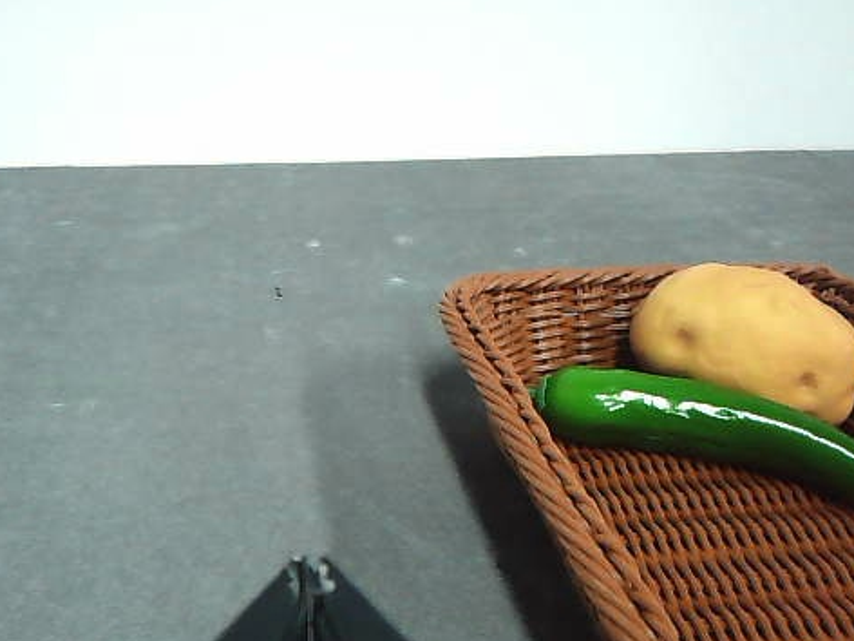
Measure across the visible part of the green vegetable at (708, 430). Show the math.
Actual size: about 2.8 cm
Opposite edges: (703, 456), (719, 385)
Apparent size = sqrt((719 - 703)^2 + (456 - 385)^2) = 73 px
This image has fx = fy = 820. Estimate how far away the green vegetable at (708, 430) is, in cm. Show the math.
Distance from the camera = focal length * actual size / apparent size = 820 * 2.8 / 73 = 31.5 cm
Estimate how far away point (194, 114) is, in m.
0.70
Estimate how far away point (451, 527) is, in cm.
32.1
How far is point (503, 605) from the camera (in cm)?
28.7
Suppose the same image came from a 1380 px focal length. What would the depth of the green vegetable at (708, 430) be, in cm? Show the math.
Distance from the camera = focal length * actual size / apparent size = 1380 * 2.8 / 73 = 52.9 cm
